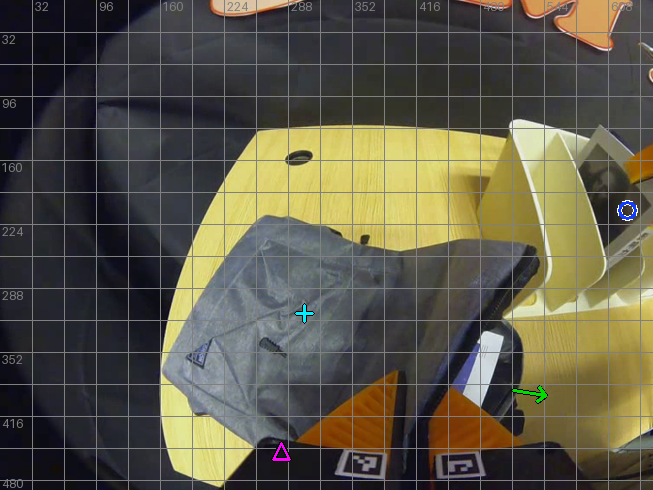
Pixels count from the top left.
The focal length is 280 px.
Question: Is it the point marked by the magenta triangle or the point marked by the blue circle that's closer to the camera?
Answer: The point marked by the magenta triangle

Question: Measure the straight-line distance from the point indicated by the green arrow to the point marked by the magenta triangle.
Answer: Around 37.4 cm

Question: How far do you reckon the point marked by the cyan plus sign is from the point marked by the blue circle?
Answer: Around 42.5 cm

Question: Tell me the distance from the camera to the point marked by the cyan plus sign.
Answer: Around 31.2 cm

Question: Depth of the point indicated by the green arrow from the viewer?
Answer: Around 22.6 cm

